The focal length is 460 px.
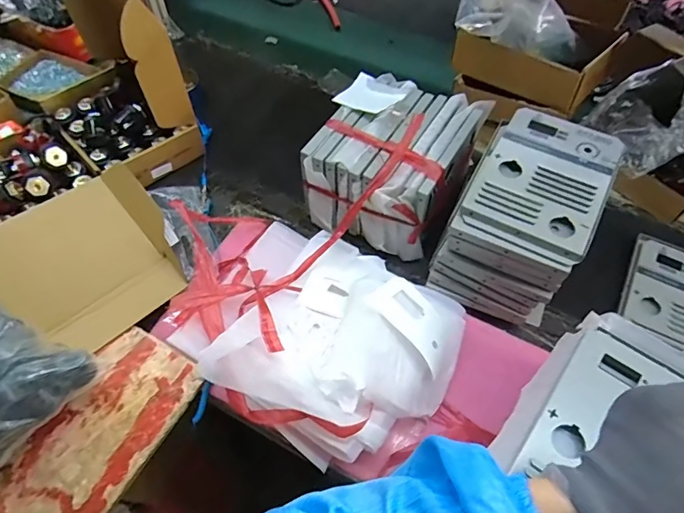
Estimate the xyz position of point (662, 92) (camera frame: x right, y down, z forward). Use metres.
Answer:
(0.515, -0.263, 0.738)

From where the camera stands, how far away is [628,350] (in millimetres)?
492

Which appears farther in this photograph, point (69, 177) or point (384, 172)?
point (69, 177)

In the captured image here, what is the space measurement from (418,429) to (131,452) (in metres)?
0.38

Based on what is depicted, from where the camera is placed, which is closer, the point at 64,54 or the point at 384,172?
the point at 384,172

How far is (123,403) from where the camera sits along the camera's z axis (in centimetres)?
62.7

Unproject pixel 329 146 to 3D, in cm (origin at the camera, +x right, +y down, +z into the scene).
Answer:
(-1.9, -16.8, 70.4)

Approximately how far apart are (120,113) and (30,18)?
16.21 inches

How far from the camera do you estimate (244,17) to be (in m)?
1.27

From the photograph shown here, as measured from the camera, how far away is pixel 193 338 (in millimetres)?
661

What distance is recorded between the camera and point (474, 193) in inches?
23.09

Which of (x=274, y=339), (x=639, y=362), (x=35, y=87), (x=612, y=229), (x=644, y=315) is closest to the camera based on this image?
(x=639, y=362)

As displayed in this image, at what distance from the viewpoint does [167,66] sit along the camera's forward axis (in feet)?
2.38

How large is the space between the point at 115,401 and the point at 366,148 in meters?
0.51

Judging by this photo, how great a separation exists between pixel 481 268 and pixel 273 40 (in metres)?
0.84

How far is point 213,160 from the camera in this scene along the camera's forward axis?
886mm

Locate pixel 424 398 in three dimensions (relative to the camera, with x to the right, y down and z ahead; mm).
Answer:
(108, 187, 603)

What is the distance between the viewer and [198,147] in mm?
888

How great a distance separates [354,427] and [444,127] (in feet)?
1.52

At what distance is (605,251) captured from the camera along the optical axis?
2.564ft

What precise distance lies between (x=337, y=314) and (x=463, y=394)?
20.7 centimetres

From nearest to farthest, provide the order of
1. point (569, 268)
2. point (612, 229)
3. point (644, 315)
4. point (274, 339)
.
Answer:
point (569, 268)
point (274, 339)
point (644, 315)
point (612, 229)

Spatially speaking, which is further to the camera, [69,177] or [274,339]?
[69,177]
